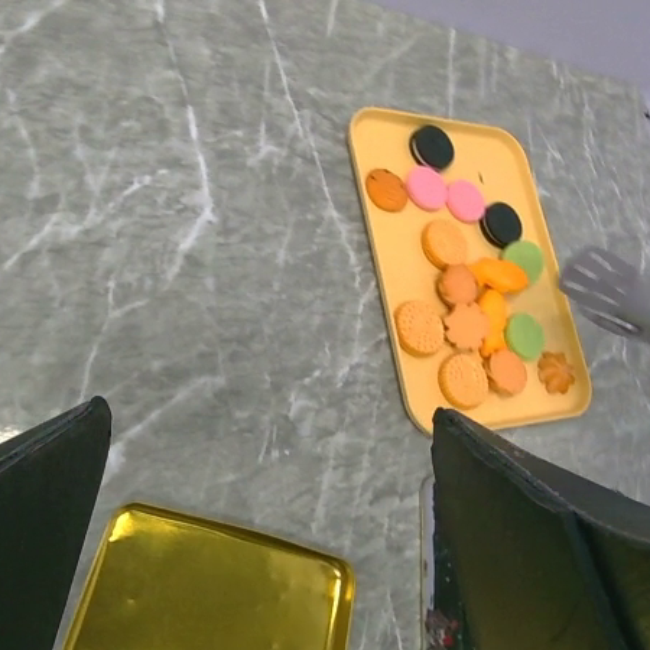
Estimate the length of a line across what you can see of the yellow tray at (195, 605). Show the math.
Physical size ≈ 17.6 cm
Edges: (82, 596), (347, 632)
Size in pixels = sqrt((347 - 82)^2 + (632 - 596)^2) = 267 px
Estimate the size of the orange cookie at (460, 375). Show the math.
Physical size ≈ 4.6 cm
Edges: (450, 356), (475, 405)
Size in pixels = sqrt((475 - 450)^2 + (405 - 356)^2) = 55 px
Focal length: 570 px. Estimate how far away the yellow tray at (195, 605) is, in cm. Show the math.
Depth = focal length * physical size / size in pixels = 570 * 17.6 / 267 = 37.6 cm
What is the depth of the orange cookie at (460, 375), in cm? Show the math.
Depth = focal length * physical size / size in pixels = 570 * 4.6 / 55 = 47.7 cm
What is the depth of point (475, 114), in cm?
60.4
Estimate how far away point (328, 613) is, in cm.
38.9
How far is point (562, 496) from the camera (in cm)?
8.7
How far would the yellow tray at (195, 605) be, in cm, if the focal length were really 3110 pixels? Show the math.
Depth = focal length * physical size / size in pixels = 3110 * 17.6 / 267 = 205.0 cm
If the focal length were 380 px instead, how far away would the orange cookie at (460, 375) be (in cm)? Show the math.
Depth = focal length * physical size / size in pixels = 380 * 4.6 / 55 = 31.8 cm
